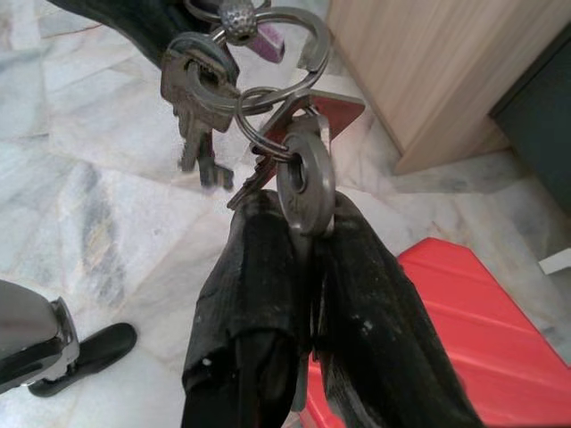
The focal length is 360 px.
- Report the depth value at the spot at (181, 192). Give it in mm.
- 930 millimeters
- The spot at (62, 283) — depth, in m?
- 0.791 meters
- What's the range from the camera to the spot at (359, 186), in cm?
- 100.4 centimeters
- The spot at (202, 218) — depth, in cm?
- 90.1 centimeters
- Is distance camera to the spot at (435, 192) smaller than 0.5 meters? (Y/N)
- N
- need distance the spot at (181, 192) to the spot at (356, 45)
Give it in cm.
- 66.4 centimeters
